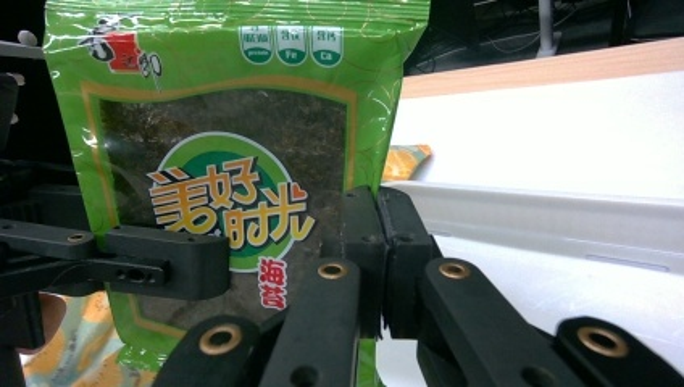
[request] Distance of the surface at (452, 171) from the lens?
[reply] I'd say 11.8in.
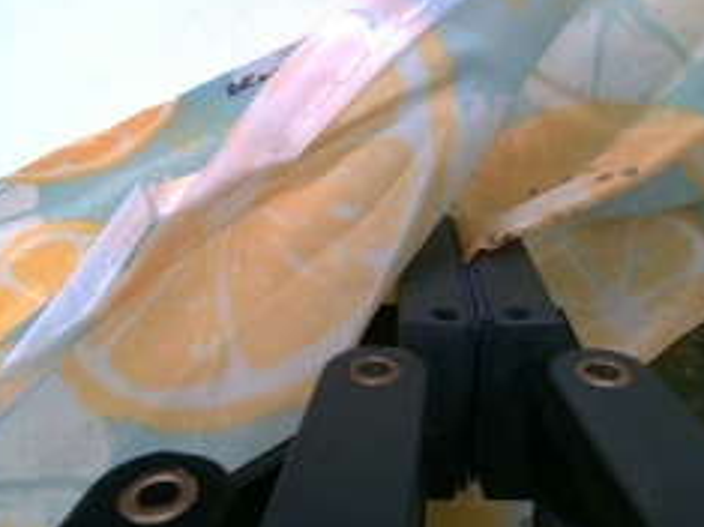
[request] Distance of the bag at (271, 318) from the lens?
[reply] I'd say 3.7in.
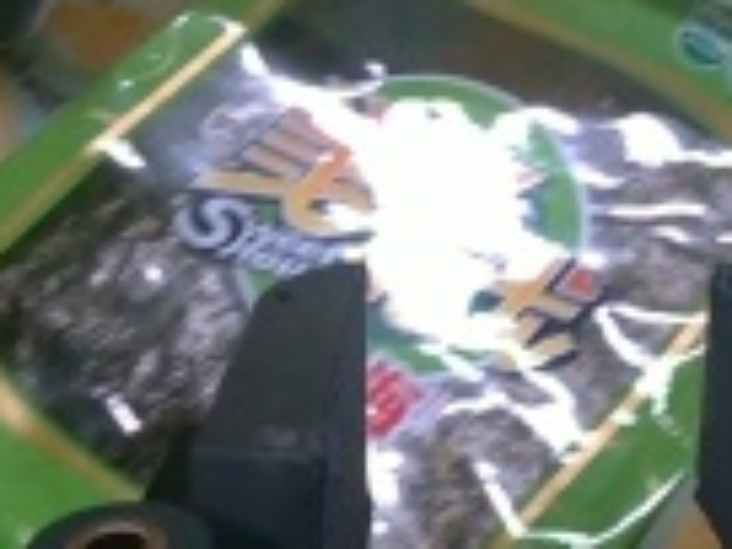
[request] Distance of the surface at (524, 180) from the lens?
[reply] I'd say 6.5in.
